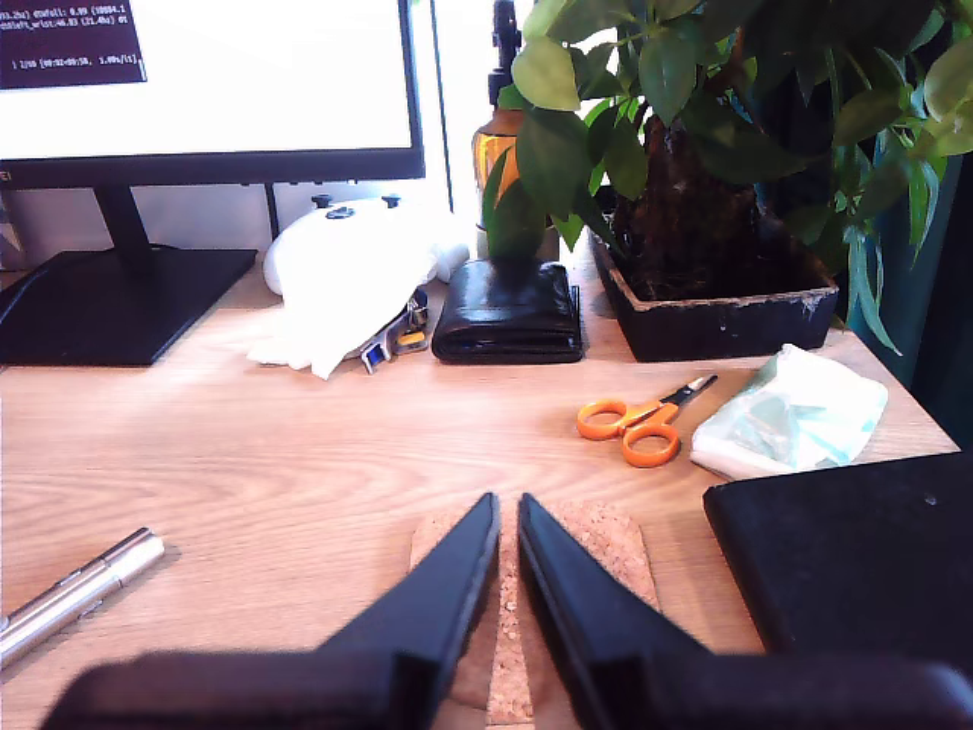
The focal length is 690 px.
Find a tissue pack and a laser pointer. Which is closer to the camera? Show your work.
Tissue pack: pixel (791, 415), depth ≈ 32.7 cm
Laser pointer: pixel (76, 595), depth ≈ 27.5 cm
Depths: 27.5 < 32.7
Answer: laser pointer
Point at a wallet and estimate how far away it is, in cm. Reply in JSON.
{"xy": [510, 312], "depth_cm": 43.3}
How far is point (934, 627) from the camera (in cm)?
22.3
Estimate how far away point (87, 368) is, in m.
0.453
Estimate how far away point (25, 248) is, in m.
0.605
